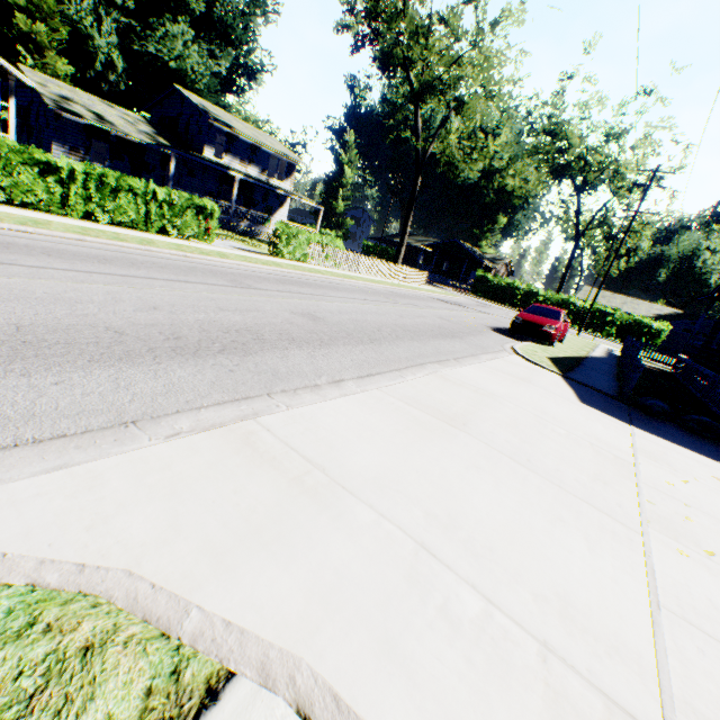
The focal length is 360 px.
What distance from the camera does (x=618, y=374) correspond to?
13242mm

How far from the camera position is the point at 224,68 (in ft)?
134

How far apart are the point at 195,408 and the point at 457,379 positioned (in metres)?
4.67

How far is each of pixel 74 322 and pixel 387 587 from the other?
15.2ft

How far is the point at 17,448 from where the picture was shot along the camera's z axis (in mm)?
2309

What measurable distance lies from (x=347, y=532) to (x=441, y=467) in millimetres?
1400

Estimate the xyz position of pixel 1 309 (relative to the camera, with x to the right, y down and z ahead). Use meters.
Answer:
(-4.12, -0.58, 4.14)

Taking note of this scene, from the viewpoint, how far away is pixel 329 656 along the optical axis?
5.38 ft

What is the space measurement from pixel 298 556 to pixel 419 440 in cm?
207

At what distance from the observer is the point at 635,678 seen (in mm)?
2020

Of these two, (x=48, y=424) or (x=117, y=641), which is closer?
(x=117, y=641)

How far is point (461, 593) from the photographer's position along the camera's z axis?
219cm

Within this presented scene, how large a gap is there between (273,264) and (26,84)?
1436cm

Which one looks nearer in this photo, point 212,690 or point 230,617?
point 212,690

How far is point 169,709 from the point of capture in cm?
129

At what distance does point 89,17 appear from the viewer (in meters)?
34.7

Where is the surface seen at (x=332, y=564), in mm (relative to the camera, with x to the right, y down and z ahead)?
(-162, 1198, 2111)

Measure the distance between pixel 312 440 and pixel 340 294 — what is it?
1040 centimetres

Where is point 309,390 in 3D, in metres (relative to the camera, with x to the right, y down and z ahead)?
(-0.61, 0.38, 4.37)

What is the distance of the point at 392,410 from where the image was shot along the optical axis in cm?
451

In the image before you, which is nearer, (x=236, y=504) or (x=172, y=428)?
(x=236, y=504)

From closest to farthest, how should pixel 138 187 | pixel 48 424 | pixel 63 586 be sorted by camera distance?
pixel 63 586, pixel 48 424, pixel 138 187

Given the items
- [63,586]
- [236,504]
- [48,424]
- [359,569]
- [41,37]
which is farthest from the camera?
[41,37]
